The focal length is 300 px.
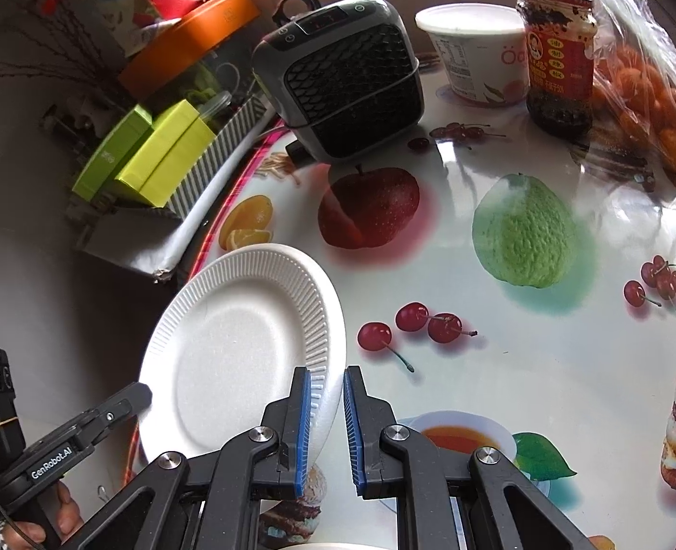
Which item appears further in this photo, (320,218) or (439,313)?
(320,218)

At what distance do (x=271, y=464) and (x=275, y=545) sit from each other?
0.140 m

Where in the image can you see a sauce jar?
(560, 58)

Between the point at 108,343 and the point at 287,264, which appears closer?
the point at 287,264

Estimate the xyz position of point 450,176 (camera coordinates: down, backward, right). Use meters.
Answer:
(-0.075, -0.205, 0.085)

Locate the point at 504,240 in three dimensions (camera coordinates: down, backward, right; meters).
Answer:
(-0.023, -0.166, 0.105)

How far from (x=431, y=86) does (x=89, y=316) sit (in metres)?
1.103

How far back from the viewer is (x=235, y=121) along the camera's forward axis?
370 millimetres

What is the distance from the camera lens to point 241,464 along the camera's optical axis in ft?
0.197

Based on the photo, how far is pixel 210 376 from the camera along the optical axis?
168 mm

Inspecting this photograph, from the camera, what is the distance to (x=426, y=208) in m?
0.201

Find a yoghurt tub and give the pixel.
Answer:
[473,53]

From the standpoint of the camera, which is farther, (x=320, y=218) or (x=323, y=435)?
(x=320, y=218)

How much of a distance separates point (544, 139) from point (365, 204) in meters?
0.169

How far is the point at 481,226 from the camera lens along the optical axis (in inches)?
6.98

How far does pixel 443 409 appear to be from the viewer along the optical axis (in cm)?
13.8

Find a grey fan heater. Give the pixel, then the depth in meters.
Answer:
[343, 82], 0.179 meters

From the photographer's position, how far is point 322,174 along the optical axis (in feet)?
0.860

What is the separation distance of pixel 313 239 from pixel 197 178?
0.229 m

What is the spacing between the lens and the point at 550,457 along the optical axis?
0.101 metres
